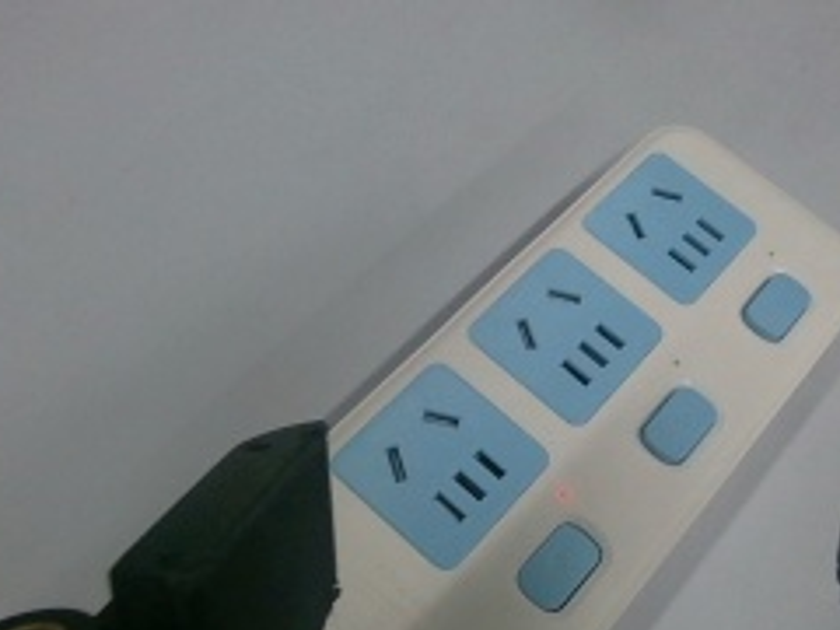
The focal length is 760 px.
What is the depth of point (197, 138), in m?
0.215
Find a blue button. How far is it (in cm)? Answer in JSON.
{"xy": [561, 572], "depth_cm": 15.6}
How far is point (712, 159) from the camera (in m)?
0.200
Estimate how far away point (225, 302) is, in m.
0.199
